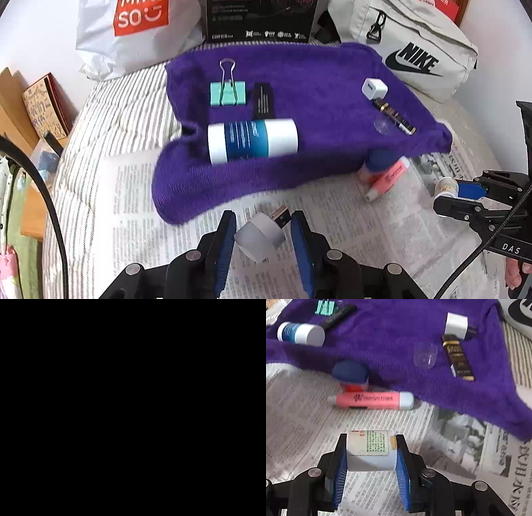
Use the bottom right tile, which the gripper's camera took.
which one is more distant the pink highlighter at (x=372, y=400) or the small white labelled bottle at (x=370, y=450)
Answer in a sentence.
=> Of the pair the pink highlighter at (x=372, y=400) and the small white labelled bottle at (x=370, y=450), the one farther out is the pink highlighter.
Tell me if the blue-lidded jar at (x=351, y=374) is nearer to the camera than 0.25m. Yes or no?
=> Yes.
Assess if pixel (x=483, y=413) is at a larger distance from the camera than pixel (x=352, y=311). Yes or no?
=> No.
